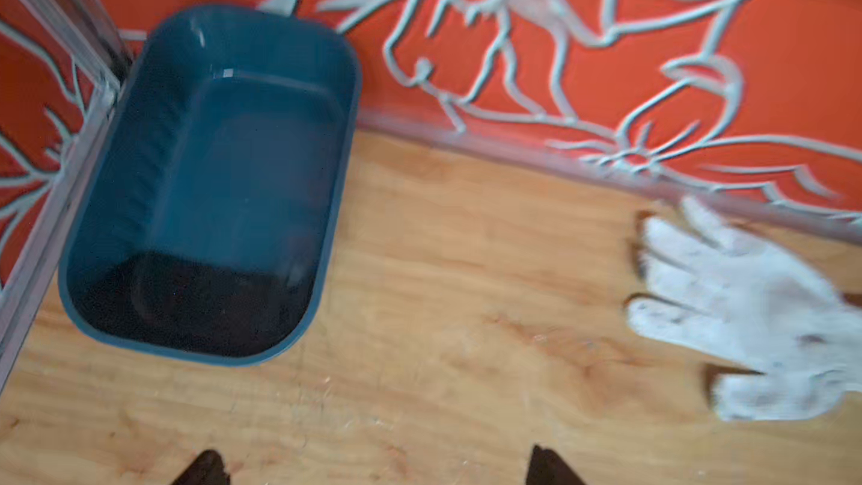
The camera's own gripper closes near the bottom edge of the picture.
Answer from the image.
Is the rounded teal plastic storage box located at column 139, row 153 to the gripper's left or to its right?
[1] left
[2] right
[1]
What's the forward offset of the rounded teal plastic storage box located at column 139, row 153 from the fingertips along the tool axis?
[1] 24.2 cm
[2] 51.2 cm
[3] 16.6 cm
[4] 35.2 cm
[1]
